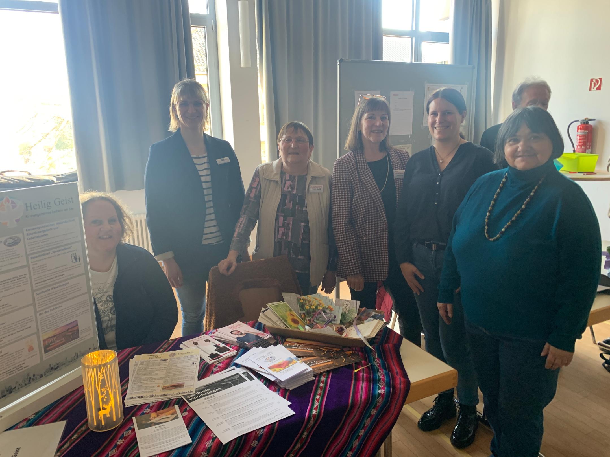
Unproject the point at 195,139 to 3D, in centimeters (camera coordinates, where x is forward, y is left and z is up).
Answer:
(209, 54, 44)

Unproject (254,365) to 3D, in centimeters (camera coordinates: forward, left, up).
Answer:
(118, 14, -38)

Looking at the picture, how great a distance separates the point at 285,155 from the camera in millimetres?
1963

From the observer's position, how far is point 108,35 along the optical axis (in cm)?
314

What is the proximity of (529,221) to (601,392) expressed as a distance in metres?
1.66

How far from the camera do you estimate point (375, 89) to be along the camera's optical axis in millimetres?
2895

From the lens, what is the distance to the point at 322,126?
4.02 m

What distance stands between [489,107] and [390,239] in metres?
3.50

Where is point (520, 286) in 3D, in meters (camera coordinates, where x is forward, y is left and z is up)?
(1.27, -0.65, -0.17)

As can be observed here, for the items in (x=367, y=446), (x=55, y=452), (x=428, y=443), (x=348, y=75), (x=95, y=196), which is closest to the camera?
(x=55, y=452)

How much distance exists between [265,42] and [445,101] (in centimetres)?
241

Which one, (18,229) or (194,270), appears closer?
(18,229)

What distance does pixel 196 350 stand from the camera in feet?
4.19

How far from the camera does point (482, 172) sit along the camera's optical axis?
66.7 inches

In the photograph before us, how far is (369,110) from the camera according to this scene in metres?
1.97

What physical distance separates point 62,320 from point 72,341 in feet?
0.25

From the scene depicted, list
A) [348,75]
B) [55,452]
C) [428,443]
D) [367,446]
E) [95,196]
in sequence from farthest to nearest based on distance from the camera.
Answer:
[348,75] > [428,443] > [95,196] > [367,446] > [55,452]

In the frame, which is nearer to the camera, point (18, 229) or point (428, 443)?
point (18, 229)

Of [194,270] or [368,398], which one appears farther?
[194,270]

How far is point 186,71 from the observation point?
135 inches

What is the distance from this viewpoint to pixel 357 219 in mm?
2002

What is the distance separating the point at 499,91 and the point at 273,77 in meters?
2.78

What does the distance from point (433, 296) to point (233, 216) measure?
105 centimetres
